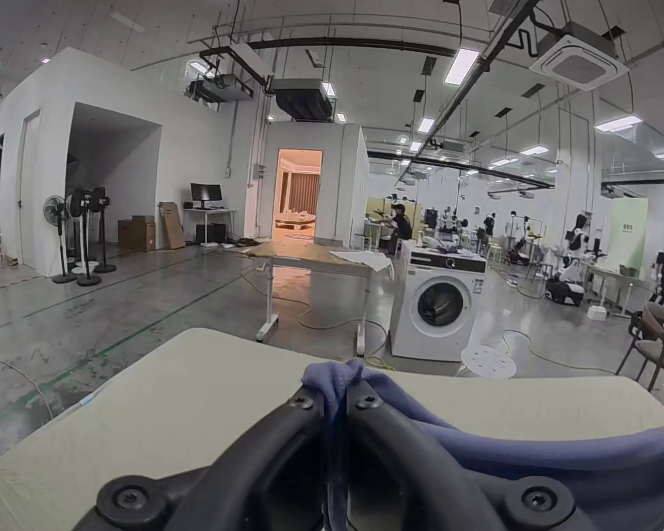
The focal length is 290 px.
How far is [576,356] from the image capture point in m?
2.02

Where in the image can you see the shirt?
(583, 458)

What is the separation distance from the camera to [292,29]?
15.673 ft

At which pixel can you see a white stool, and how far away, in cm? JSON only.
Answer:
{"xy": [485, 362], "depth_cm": 118.9}

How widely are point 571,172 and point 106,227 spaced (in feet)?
33.97

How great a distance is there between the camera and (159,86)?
3.73 metres

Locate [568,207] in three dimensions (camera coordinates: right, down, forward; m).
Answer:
(5.538, -1.344, 5.055)

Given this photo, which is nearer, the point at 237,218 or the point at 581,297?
the point at 581,297

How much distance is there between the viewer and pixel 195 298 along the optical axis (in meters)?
2.76

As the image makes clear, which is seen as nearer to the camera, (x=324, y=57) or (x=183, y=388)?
(x=183, y=388)

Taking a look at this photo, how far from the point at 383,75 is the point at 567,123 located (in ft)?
17.06

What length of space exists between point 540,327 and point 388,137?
24.392 ft

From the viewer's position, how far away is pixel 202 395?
0.66 metres

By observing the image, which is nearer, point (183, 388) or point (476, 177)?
point (183, 388)

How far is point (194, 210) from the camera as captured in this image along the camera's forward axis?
209.17 inches

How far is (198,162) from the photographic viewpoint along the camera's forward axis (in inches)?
210.34

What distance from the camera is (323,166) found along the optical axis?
21.269ft

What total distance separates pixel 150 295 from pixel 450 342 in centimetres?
290.4

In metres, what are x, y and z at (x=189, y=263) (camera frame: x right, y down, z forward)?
(-2.197, -0.020, 4.054)
